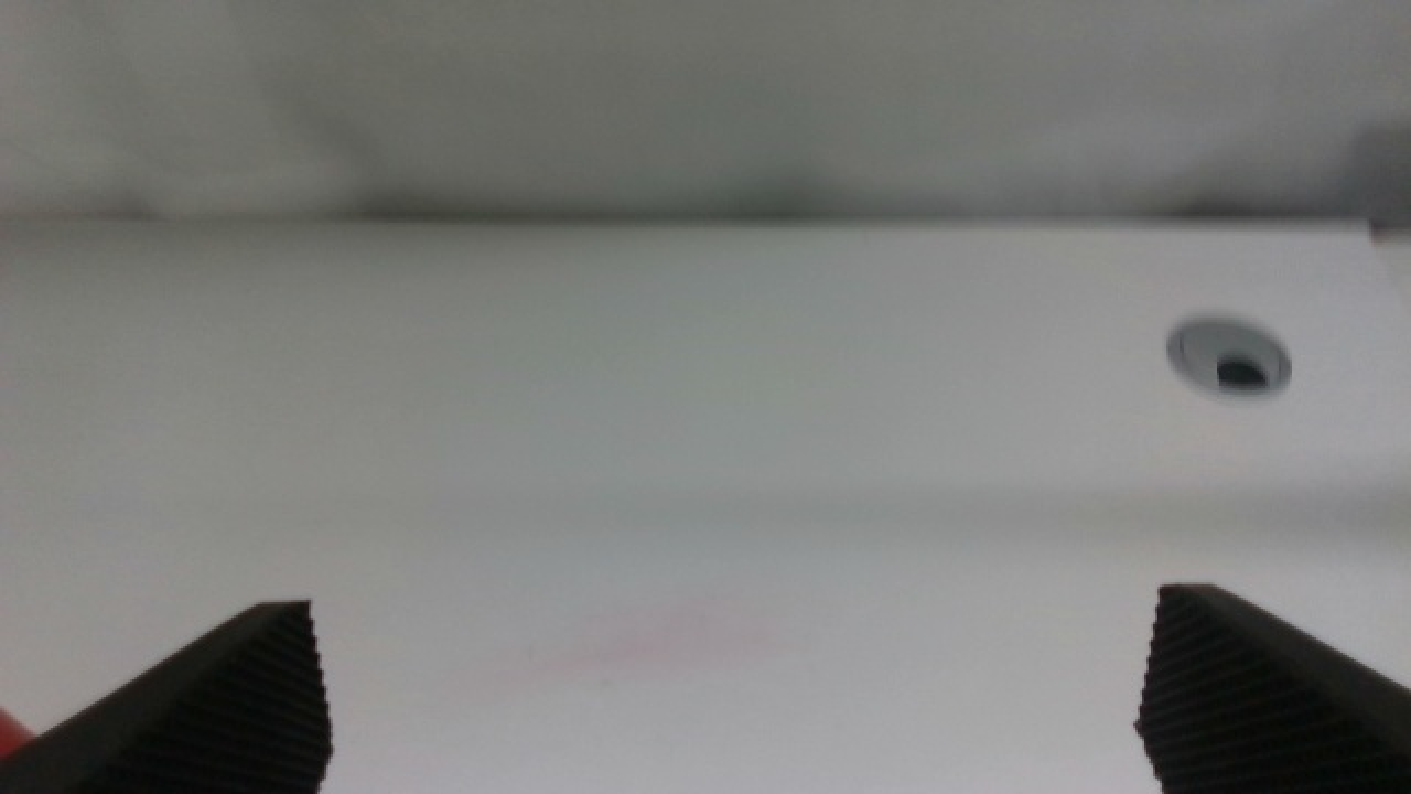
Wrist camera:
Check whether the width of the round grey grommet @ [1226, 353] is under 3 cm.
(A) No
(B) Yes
(A)

